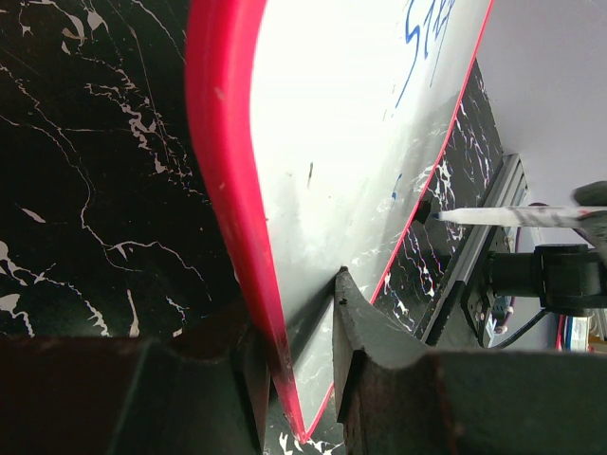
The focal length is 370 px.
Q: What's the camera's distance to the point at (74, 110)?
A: The depth is 18.2 centimetres.
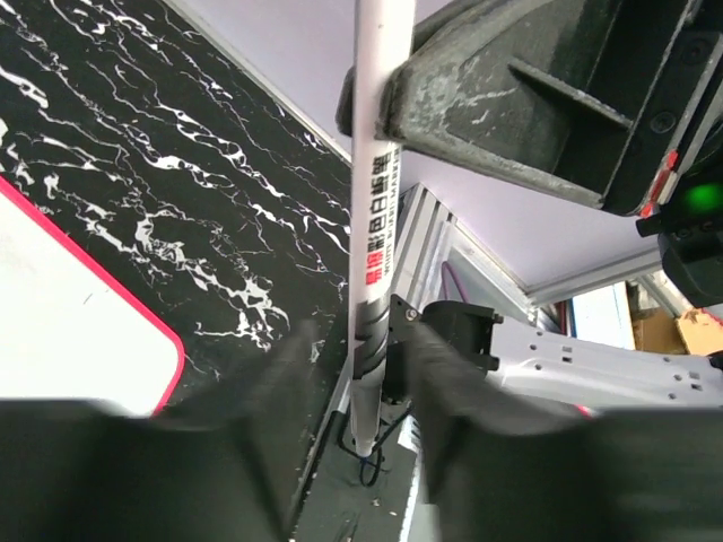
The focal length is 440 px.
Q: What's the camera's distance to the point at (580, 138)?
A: The depth is 12.8 centimetres.
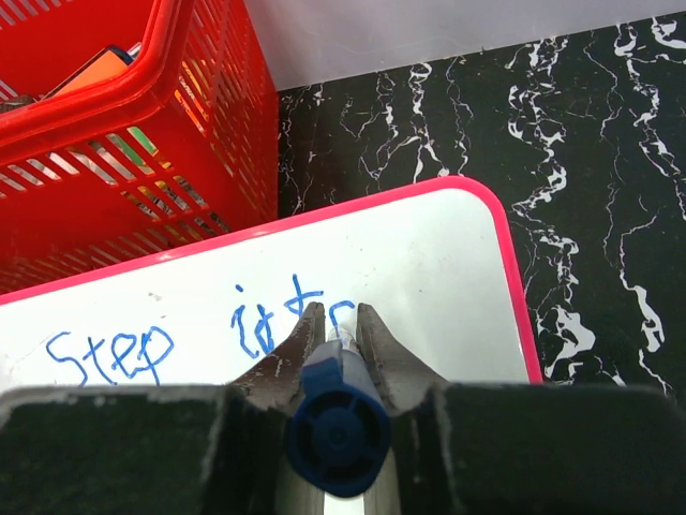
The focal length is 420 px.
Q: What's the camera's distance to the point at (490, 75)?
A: The depth is 48.3 centimetres.
